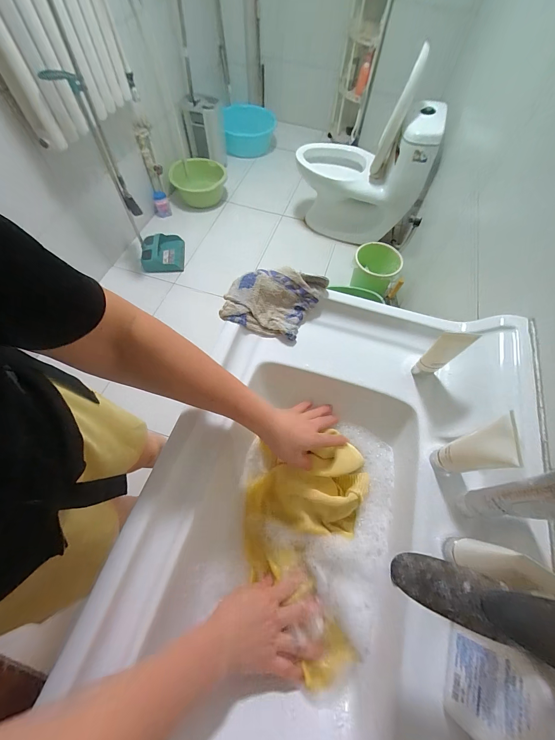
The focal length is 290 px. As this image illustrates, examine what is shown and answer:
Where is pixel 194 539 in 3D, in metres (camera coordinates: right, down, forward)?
(-0.116, 0.237, 0.402)

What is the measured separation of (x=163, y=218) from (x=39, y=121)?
2.985 feet

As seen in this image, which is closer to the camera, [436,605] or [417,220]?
[436,605]

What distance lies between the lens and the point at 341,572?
430 millimetres

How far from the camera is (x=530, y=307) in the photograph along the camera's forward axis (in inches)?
58.55

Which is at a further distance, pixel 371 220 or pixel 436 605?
pixel 371 220

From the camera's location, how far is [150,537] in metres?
0.358

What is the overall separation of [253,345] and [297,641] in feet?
1.441

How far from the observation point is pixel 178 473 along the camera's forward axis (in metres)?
0.397

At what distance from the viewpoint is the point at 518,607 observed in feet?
0.634

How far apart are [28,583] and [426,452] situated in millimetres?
599

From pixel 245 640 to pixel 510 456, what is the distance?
1.216 feet

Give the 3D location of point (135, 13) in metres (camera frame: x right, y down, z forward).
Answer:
(-0.594, -1.486, 1.199)

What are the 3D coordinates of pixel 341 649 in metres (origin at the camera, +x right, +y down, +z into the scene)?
(0.088, 0.384, 0.395)

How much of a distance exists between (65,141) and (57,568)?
5.003 ft

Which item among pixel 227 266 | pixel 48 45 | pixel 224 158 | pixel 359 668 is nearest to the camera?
pixel 359 668

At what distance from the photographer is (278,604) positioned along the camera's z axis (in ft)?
1.338

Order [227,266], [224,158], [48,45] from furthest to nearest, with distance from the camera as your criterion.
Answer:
[224,158] > [227,266] > [48,45]

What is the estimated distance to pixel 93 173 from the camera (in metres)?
1.295

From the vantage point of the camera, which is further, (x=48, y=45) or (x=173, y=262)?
(x=173, y=262)

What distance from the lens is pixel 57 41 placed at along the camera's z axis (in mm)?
928

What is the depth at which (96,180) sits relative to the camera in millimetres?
1315

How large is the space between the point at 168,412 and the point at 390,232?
63.13 inches
